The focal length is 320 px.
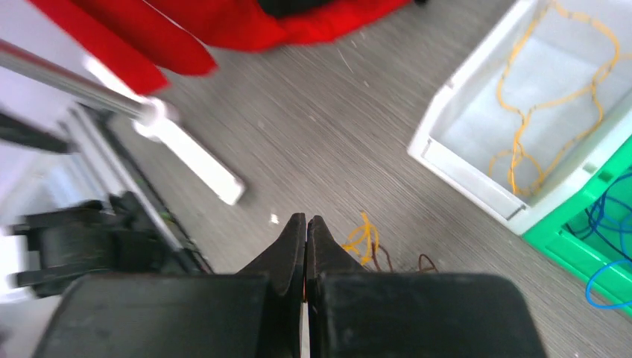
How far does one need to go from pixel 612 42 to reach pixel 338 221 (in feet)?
0.917

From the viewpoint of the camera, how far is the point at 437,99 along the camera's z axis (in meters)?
0.266

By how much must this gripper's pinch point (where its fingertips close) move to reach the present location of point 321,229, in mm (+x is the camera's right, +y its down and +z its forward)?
(7, -1, -30)

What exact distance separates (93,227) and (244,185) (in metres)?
0.163

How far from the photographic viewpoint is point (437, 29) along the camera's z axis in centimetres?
35.3

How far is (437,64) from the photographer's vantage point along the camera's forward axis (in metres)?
0.346

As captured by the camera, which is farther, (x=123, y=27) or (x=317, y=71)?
(x=317, y=71)

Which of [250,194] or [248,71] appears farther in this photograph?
[248,71]

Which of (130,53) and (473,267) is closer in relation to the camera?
(130,53)

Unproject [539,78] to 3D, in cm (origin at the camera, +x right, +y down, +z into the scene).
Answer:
(21.9, -10.0, 30.7)

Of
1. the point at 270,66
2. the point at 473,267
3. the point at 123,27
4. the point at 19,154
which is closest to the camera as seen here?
the point at 123,27

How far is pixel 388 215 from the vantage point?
1.096 feet

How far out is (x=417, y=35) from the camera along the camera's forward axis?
0.359 m

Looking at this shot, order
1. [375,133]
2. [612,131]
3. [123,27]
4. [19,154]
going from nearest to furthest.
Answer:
[612,131] → [123,27] → [375,133] → [19,154]

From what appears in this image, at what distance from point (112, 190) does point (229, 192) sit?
0.725 ft

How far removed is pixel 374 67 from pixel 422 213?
17.4 centimetres

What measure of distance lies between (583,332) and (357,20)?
375mm

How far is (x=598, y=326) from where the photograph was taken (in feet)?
0.855

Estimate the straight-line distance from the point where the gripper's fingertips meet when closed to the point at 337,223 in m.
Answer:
0.206

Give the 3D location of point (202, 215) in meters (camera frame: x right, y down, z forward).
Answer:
(-0.141, 0.042, 0.413)

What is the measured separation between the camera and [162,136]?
1.416ft

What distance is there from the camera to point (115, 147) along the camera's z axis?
1.629ft

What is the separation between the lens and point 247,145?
0.410 m

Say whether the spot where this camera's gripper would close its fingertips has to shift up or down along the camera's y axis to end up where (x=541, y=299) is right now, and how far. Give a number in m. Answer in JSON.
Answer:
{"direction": "down", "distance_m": 0.083}

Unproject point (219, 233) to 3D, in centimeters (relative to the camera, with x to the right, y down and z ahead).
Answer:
(-11.5, 6.2, 40.0)

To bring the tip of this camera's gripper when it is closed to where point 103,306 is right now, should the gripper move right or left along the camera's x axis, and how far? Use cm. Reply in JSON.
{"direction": "left", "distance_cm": 1.8}

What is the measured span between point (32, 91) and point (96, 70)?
3.89 inches
